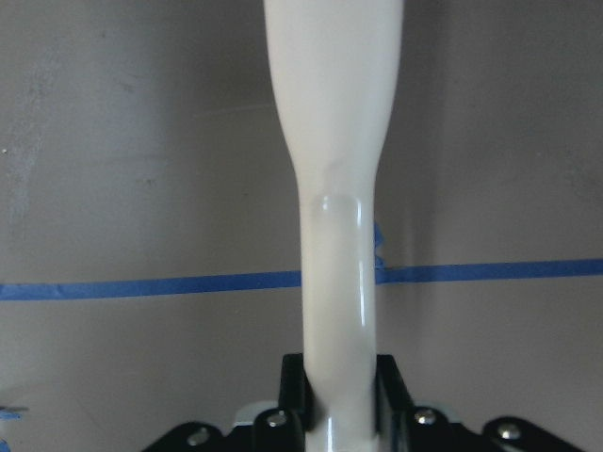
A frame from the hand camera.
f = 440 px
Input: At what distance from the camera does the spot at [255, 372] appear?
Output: roughly 0.252 m
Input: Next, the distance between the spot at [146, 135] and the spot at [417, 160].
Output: roughly 0.131 m
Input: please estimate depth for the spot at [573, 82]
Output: roughly 0.204 m
